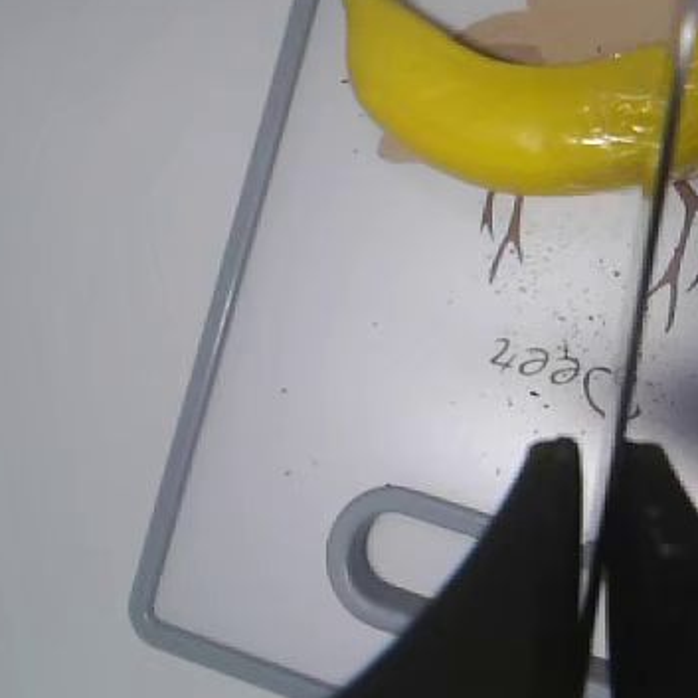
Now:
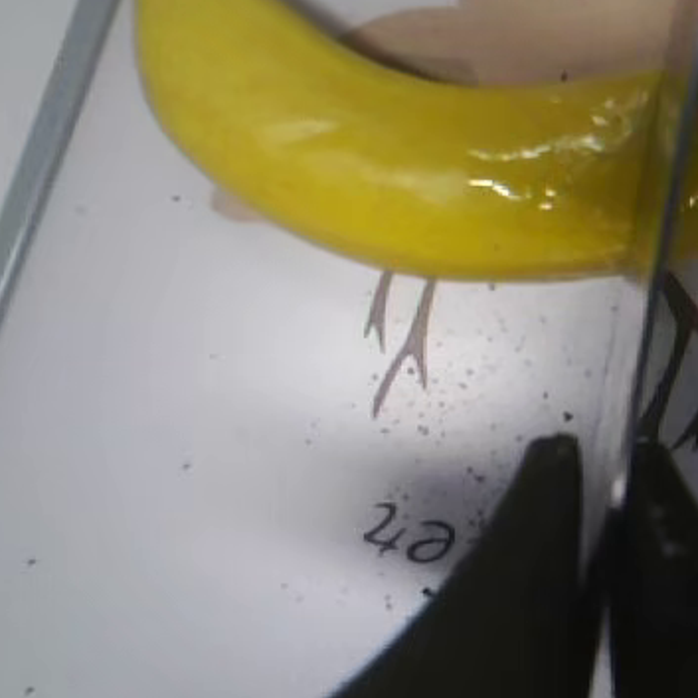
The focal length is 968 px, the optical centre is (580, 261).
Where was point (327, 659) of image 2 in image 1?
[472, 440]
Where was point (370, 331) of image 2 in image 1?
[484, 227]
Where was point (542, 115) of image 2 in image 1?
[576, 70]
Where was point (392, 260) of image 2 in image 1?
[493, 170]
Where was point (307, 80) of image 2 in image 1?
[435, 62]
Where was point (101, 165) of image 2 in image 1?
[312, 134]
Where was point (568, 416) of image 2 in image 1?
[617, 273]
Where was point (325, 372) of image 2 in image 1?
[458, 256]
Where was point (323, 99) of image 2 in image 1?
[445, 73]
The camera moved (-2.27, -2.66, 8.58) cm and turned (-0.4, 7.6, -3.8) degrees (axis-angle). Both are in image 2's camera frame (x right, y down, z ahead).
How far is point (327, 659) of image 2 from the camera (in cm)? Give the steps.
In image 1: (472, 440)
Lens distortion: small
Corrected for the turn = (472, 440) rotated by (0.4, -7.6, 3.8) degrees = (328, 425)
Disparity in y = 425 − 659 = -234 px
Pixels from centre = 425 − 261 = 164 px
Depth = (focal length × move down − pixels from centre × move ahead) / disparity = (968 × (-2.66) − 164 × 8.58) / (-234) = (-2574.88 − 1407.12) / (-234) = -3982 / (-234) = 17.0 cm
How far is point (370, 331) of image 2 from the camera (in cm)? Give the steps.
In image 1: (484, 227)
Lens distortion: small
Corrected for the turn = (484, 227) rotated by (0.4, -7.6, 3.8) degrees = (355, 209)
Disparity in y = 209 − 331 = -122 px
Pixels from centre = 209 − 261 = -52 px
Depth = (focal length × move down − pixels from centre × move ahead) / disparity = (968 × (-2.66) − (-52) × 8.58) / (-122) = (-2574.88 − (-446.16)) / (-122) = -2128.72 / (-122) = 17.4 cm
